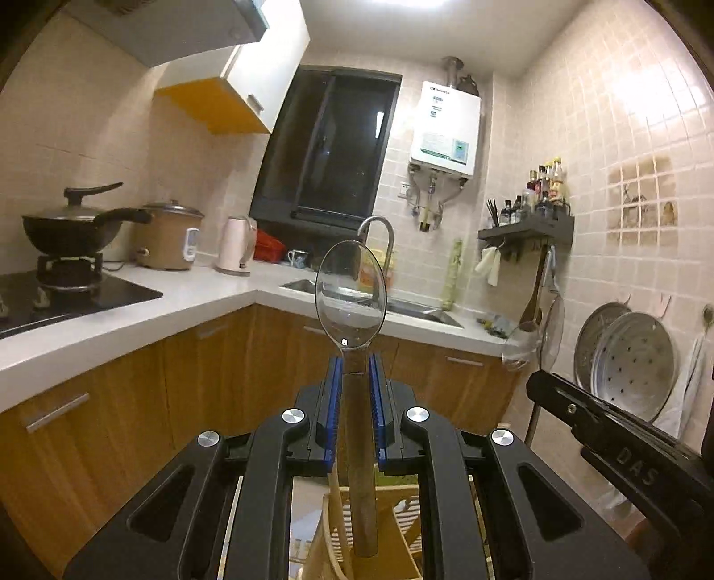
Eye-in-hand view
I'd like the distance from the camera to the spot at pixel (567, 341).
0.669 m.
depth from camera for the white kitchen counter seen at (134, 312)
0.382 m.
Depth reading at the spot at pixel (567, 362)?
0.644 m.
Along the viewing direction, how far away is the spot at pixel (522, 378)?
0.863 m.
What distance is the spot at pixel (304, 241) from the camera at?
1.485 m.
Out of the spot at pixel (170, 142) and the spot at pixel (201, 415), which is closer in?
The spot at pixel (201, 415).
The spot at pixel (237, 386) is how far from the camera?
0.888 m.
